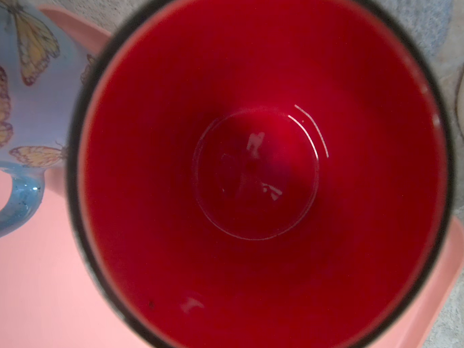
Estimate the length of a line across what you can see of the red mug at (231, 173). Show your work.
True size: about 8.7 cm
Opposite edges: (67, 174), (452, 172)
Apparent size = sqrt((452 - 67)^2 + (174 - 172)^2) = 385 px
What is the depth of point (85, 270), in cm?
18.8
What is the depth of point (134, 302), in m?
0.055
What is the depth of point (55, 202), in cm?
18.2
